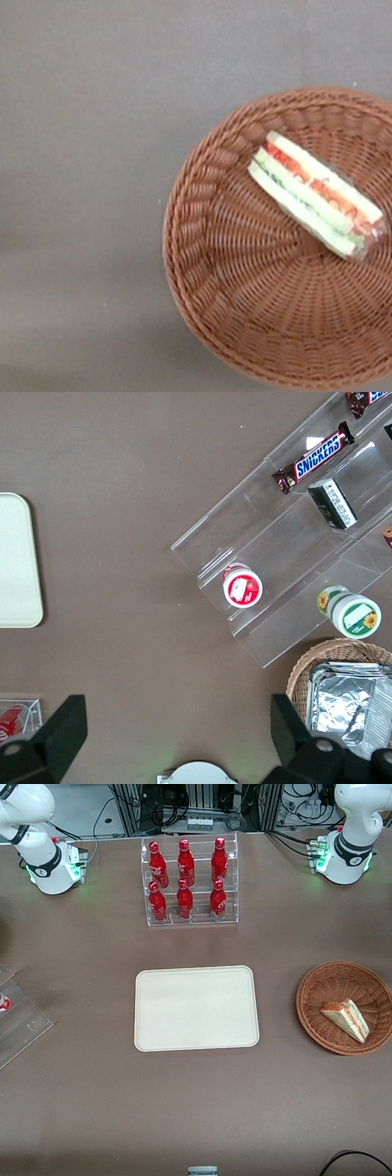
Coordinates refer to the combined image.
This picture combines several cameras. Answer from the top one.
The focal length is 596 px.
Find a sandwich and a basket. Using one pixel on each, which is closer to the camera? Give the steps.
Sandwich: at (316, 195), depth ≈ 51.0 cm
Basket: at (262, 300), depth ≈ 61.2 cm
Compare the depths: 51.0 < 61.2
Closer to the camera: sandwich
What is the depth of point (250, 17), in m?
0.576
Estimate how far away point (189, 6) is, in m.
0.574
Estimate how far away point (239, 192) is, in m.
0.592
